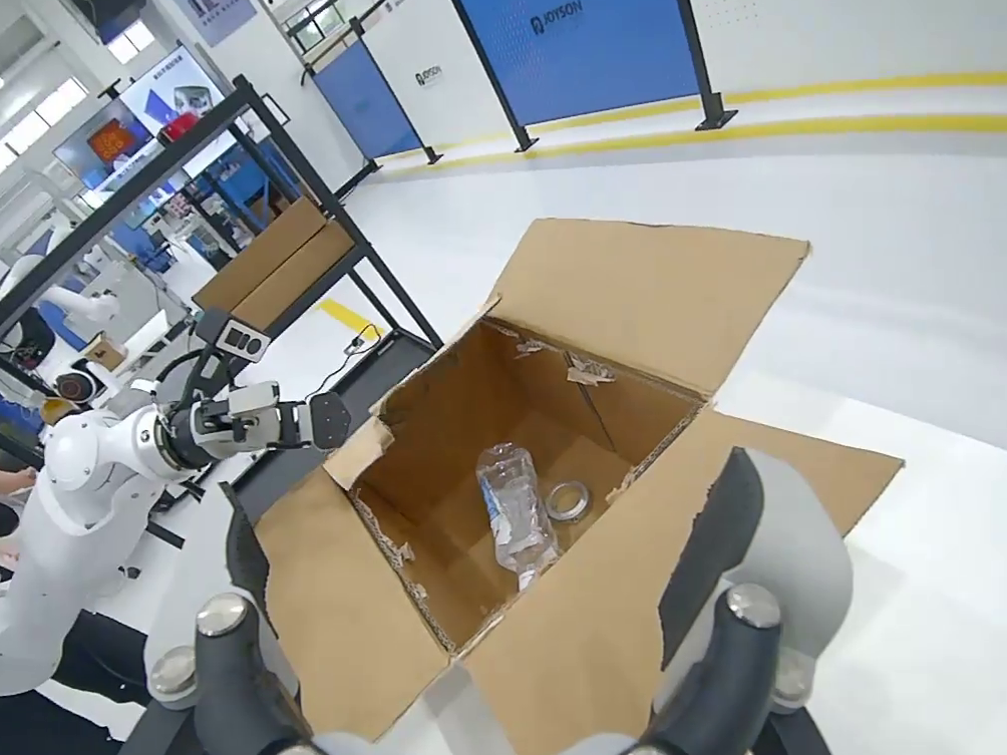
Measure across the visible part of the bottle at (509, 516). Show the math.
Physical size ~ 5.7 cm
Edge pixels: (490, 522), (543, 506)
Size in the image = sqrt((543 - 490)**2 + (522 - 506)**2) = 55 px
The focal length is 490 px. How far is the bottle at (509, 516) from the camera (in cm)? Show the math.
Distance from the camera = focal length * physical size / size in the image = 490 * 5.7 / 55 = 50.8 cm
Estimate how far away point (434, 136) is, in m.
3.88
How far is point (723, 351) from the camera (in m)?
0.32
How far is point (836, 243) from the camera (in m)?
1.42
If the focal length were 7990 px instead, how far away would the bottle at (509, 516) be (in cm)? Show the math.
Distance from the camera = focal length * physical size / size in the image = 7990 * 5.7 / 55 = 828.1 cm
